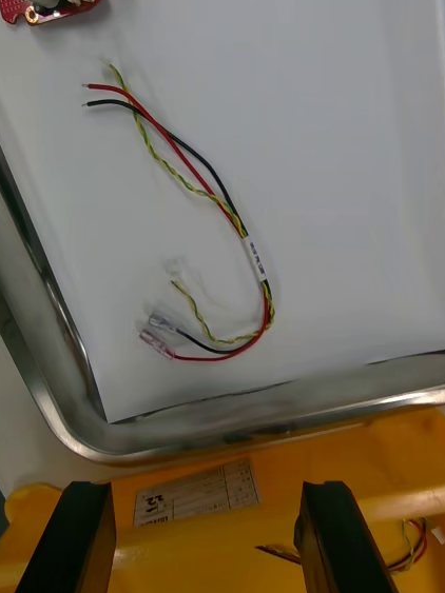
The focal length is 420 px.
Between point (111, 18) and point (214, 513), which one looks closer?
point (111, 18)

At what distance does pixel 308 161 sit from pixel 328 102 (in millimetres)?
27

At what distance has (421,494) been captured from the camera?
0.607 ft

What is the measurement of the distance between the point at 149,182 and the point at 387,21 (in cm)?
12.5

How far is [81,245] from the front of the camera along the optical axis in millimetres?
215

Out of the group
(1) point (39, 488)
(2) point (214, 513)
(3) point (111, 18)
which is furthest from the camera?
(1) point (39, 488)

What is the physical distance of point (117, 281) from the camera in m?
0.221

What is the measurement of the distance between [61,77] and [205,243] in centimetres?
10.2

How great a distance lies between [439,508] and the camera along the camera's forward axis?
185mm

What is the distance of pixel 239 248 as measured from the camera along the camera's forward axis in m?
0.212

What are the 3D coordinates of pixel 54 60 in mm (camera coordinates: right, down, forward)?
(-77, -108, 184)

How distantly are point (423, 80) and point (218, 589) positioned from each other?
1.138 feet

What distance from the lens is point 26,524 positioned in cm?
25.2

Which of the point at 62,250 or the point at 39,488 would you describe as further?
the point at 39,488

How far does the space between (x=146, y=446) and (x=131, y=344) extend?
0.184 feet

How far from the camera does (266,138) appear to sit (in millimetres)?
194

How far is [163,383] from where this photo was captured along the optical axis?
240 millimetres

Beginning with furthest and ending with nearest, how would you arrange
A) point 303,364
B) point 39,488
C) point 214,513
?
point 39,488 > point 303,364 > point 214,513

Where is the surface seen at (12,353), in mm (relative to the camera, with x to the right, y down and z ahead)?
(-105, 29, 204)

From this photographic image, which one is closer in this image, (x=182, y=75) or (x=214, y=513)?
(x=182, y=75)

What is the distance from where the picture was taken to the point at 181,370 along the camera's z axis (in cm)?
23.7

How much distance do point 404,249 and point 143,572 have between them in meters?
0.286

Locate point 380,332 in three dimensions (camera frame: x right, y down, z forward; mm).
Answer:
(84, 19, 225)
